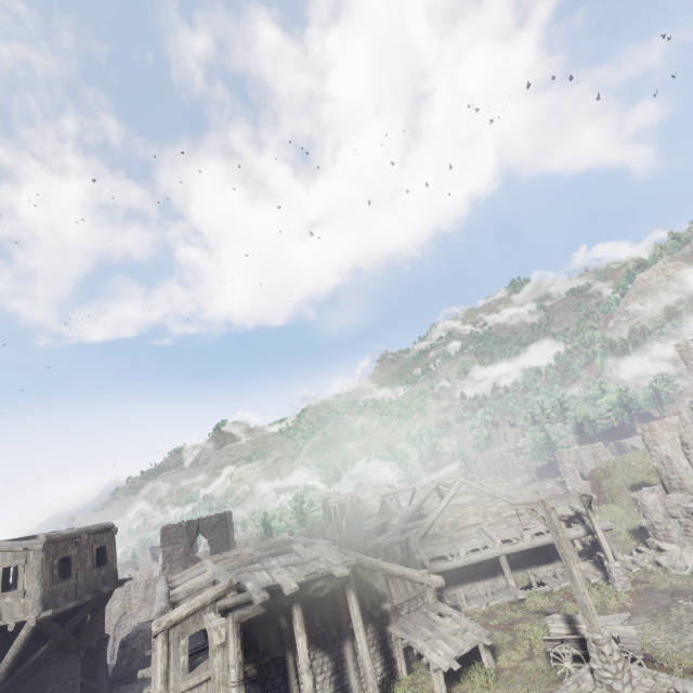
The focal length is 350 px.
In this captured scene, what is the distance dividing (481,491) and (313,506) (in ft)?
208

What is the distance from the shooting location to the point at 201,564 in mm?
19109

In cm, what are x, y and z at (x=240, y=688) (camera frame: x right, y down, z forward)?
(-335, 1084, 1099)

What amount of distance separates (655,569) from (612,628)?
9.24 m

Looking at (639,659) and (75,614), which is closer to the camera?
(639,659)

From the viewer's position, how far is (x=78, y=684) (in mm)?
17297

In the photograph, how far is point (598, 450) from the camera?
46281 mm

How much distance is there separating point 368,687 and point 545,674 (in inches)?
261

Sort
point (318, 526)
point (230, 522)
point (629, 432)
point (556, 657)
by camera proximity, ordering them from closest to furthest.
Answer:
point (556, 657) < point (230, 522) < point (318, 526) < point (629, 432)

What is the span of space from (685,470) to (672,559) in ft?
24.1

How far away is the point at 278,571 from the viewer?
13320 millimetres

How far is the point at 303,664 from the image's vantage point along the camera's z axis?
11945mm

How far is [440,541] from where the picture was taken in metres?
22.8

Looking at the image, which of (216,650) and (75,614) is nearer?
(216,650)

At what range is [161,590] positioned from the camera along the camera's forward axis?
46.8ft

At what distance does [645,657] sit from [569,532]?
9285 mm

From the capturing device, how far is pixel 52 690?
16078 mm

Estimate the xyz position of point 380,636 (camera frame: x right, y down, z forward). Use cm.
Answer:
(151, 1285, 1537)

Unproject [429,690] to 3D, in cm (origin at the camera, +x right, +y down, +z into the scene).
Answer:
(327, 1356, 1366)

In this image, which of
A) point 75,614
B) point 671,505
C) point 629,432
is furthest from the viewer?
point 629,432

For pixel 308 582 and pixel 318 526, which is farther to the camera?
pixel 318 526

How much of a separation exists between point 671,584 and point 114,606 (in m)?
52.5

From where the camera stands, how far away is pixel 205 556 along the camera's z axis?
203ft
